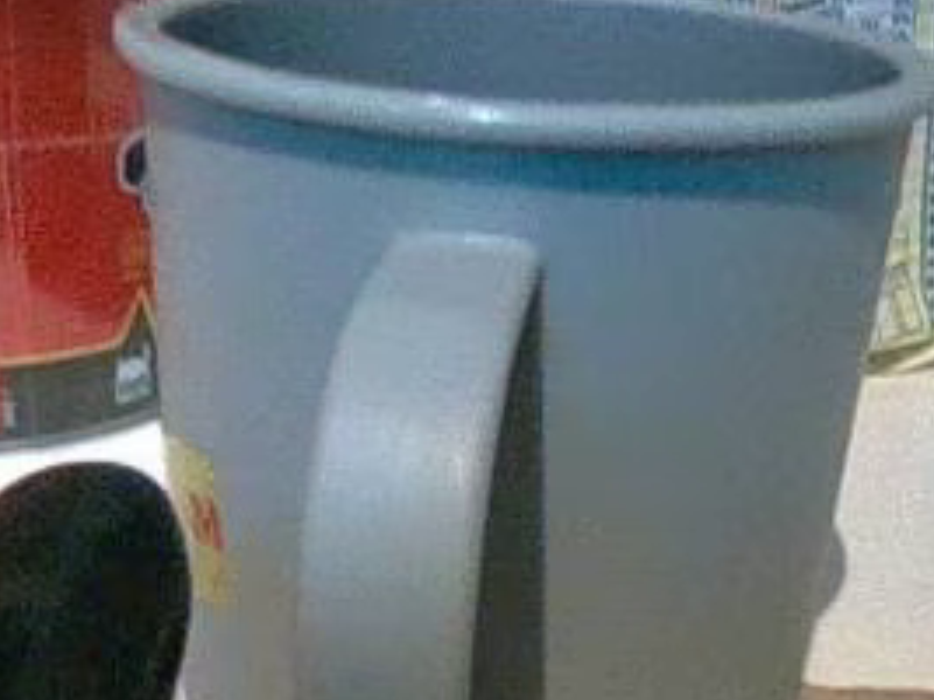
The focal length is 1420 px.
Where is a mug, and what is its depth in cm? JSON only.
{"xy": [519, 253], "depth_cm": 10.9}
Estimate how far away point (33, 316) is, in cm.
22.9
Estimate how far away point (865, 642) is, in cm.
19.0
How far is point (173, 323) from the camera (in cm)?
13.3
